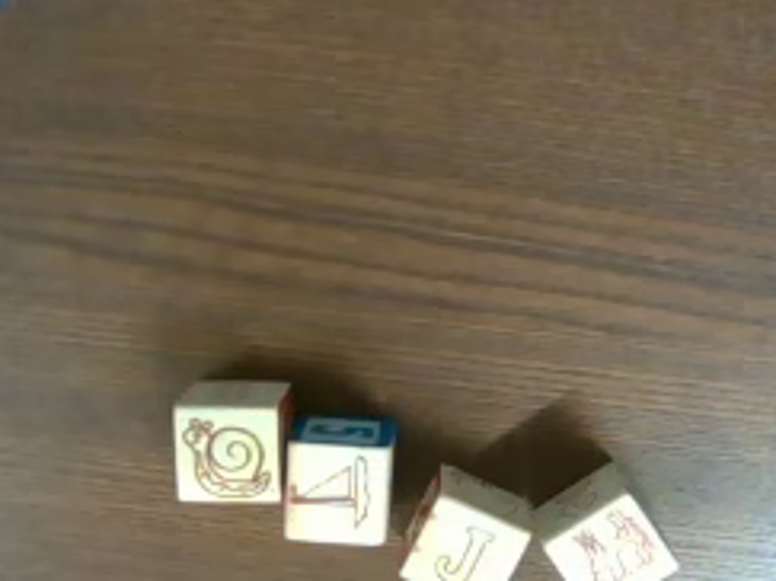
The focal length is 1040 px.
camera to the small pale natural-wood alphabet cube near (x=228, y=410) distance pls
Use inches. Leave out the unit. 11.7
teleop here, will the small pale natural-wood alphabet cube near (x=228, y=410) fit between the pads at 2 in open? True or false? true
